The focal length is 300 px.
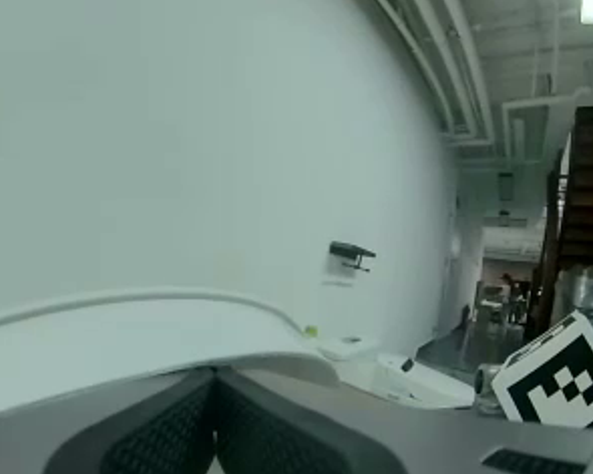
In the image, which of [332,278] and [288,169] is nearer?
[288,169]

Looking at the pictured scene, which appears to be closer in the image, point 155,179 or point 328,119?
point 155,179

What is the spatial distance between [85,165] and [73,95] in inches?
6.04

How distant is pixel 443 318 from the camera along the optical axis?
3.695 m

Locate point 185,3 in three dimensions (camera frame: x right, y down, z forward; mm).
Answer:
(-265, -646, 662)

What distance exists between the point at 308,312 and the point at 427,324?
228.0cm

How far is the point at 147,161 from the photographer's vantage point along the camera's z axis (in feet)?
2.058

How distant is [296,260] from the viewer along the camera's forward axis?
1.134 meters

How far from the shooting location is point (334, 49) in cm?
129.3

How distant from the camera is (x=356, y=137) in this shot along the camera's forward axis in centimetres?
147.4

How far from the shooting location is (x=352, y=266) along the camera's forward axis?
148.4 centimetres

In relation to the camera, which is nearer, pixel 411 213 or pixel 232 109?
pixel 232 109

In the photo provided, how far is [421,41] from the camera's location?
193.0cm

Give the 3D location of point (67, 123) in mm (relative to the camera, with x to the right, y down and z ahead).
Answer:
(-445, -231, 467)

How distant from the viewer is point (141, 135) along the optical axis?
60.8 cm

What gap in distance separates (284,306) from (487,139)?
2988 millimetres

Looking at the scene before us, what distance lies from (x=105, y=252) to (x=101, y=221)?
0.221ft

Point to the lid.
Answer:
(75, 348)
